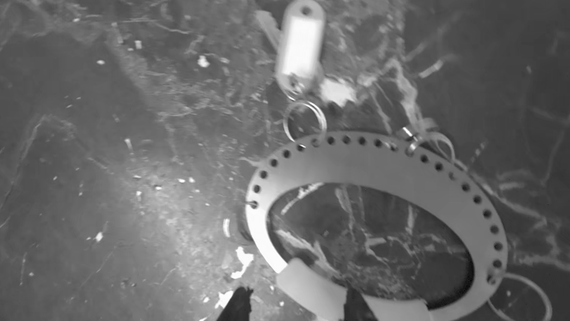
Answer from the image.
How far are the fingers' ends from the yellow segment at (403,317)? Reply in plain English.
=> About 7.4cm.
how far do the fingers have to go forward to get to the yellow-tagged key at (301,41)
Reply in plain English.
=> It's 9.0cm.
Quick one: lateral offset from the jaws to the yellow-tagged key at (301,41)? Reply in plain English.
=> Something like 0.6cm to the right.
